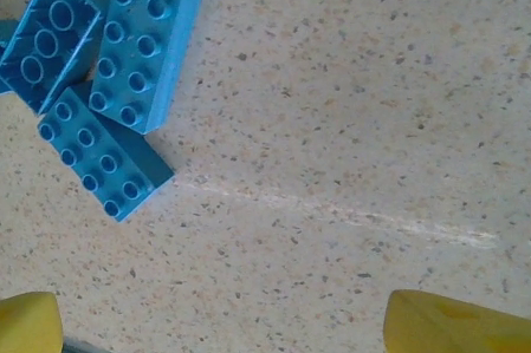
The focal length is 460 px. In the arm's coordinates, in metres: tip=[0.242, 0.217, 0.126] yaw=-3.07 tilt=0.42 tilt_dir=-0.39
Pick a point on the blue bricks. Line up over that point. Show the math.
Blue bricks: at (144, 50)
Going straight down, the gripper lands at: (322, 154)
Error right in the image ≈ -0.070 m
Error up in the image ≈ 0.044 m
Image right, in the arm's axes = (cos(yaw), sin(yaw)) = (cos(-3.07), sin(-3.07)) = (-0.997, -0.072)
Image up, in the arm's axes = (-sin(yaw), cos(yaw)) = (0.072, -0.997)
Move = error right × image right + error up × image up = -0.070 × (-0.997, -0.072) + 0.044 × (0.072, -0.997) = (0.073, -0.039) m
New position = tip + move = (0.242, 0.217) + (0.073, -0.039) = (0.315, 0.178) m
Distance to move = √(0.073² + (-0.039)²) = 0.083 m
Lined up before moving (within 0.02 m)? 0.083 ≥ 0.02, so no
